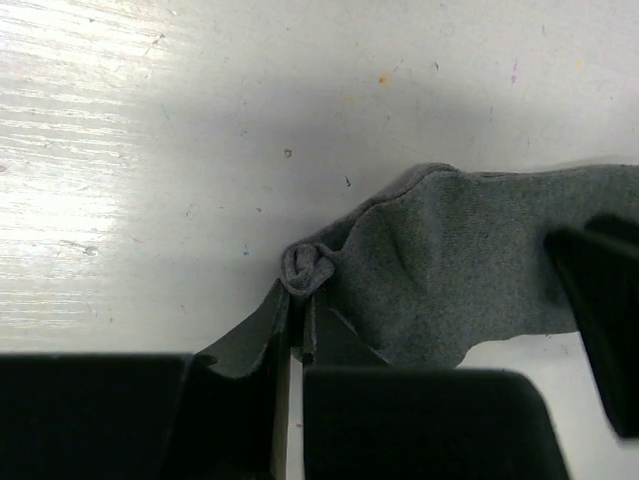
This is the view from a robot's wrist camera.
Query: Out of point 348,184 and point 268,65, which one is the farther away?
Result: Point 348,184 is the more distant one.
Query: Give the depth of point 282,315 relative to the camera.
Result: Close to 106 mm.
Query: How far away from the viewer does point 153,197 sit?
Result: 132 mm.
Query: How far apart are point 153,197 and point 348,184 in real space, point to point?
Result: Somewhere around 71 mm.
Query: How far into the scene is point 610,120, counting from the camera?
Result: 179 mm.
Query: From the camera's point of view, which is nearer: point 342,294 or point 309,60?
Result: Point 309,60 is closer.
